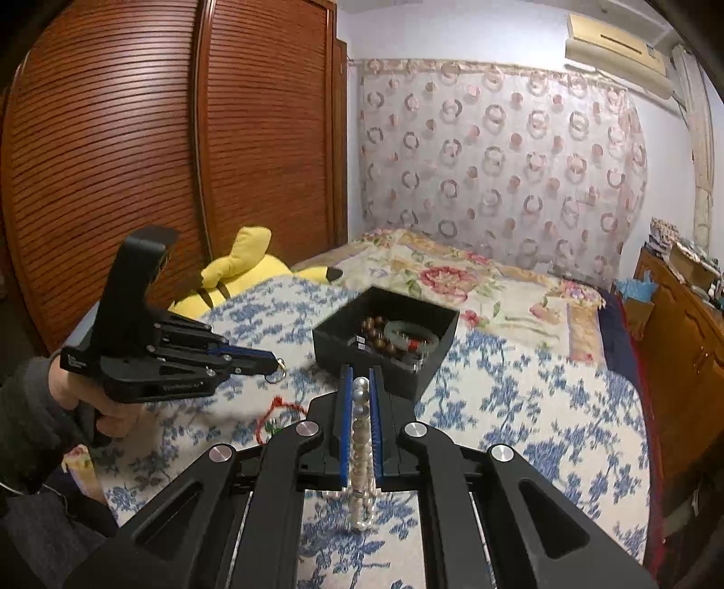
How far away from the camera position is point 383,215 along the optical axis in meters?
2.299

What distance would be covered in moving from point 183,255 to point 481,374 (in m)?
0.952

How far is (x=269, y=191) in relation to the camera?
1.024 meters

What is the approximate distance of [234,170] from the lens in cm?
84.9

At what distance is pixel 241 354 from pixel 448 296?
3.052ft

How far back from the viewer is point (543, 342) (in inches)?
30.48

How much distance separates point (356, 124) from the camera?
200.9cm

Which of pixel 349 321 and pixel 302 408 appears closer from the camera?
pixel 302 408

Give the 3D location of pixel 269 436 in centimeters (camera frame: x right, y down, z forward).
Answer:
(-9.0, 12.8, 24.3)

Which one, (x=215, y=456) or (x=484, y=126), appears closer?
(x=215, y=456)

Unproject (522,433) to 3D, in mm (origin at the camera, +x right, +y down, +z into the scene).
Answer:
(168, 131, 231)

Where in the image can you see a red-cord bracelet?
(276, 410)

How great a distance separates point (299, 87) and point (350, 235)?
1638 millimetres

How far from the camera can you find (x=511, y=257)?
1880 mm

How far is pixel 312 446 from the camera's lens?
0.074 meters

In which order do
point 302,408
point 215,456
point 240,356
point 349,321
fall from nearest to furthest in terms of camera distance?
point 215,456 < point 240,356 < point 302,408 < point 349,321

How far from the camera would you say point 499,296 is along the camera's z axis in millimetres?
1043

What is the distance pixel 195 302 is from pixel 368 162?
1999 millimetres
